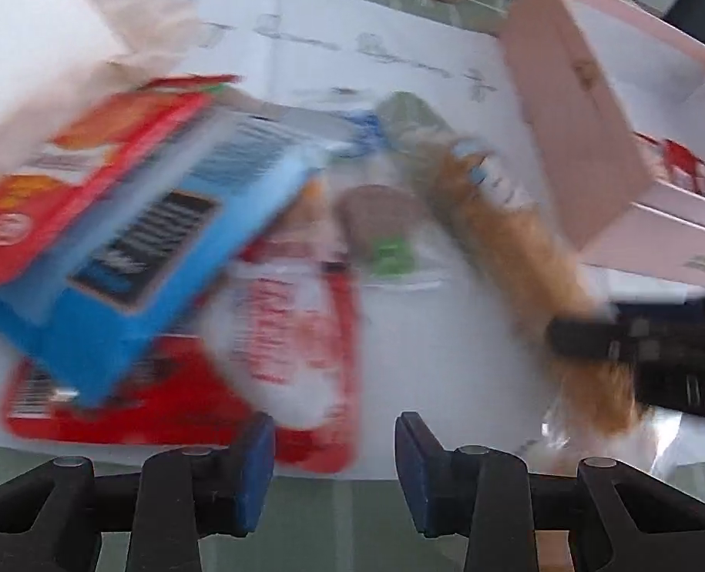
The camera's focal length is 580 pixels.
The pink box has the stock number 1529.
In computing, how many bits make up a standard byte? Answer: A standard byte is made up of eight bits.
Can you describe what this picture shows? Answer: A blurry view of colourful packets, a long brown item in clear wrapping and an open pink box on a white surface, with dark gripper fingers at the edges.
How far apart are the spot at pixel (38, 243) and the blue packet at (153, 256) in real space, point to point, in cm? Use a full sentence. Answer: Taking depth into account, the spot at pixel (38, 243) and the blue packet at (153, 256) are 3.8 cm apart.
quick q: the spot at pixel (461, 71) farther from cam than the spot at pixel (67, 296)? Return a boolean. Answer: true
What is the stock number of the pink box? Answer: The pink box's stock number is 1529.
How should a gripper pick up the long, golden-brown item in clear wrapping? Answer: Gently, around the middle, without squeezing hard.
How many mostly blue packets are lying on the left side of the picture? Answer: There is one mostly blue packet.
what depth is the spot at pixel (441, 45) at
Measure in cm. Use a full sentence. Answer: Relative to the camera, the spot at pixel (441, 45) sits at a depth of 34.6 cm.
